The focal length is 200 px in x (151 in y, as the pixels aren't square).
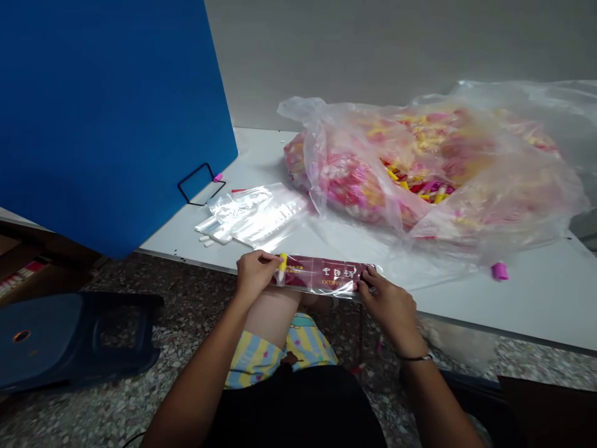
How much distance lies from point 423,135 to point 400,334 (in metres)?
0.65

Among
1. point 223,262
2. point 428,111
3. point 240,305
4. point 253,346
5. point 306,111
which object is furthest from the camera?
point 428,111

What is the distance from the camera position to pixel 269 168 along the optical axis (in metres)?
0.71

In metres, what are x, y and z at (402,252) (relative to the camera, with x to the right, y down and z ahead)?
(0.219, 0.080, 0.451)

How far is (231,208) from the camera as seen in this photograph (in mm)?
478

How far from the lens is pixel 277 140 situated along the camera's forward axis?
854mm

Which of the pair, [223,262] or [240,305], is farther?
[223,262]

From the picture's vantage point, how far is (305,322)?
0.43 meters

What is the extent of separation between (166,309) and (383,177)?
114.1cm

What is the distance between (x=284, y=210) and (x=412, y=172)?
35.6 cm

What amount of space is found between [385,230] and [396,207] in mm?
92

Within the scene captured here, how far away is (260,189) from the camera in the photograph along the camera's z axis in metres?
0.55

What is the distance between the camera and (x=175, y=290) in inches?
36.58

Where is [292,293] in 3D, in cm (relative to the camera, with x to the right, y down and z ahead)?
(-1.5, 20.1, 42.8)

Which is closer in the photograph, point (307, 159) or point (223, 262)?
point (223, 262)

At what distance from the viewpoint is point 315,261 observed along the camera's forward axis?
16.01 inches

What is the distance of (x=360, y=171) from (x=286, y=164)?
252mm

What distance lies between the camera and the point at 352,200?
0.48 metres

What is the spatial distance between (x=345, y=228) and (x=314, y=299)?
32.6 centimetres

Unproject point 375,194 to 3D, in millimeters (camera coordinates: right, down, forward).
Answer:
(175, -90, 475)

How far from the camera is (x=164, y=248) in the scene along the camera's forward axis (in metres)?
0.41

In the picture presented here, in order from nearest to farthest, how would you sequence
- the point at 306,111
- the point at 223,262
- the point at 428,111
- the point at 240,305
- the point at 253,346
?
the point at 240,305, the point at 253,346, the point at 223,262, the point at 306,111, the point at 428,111

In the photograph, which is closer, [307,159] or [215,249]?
[215,249]
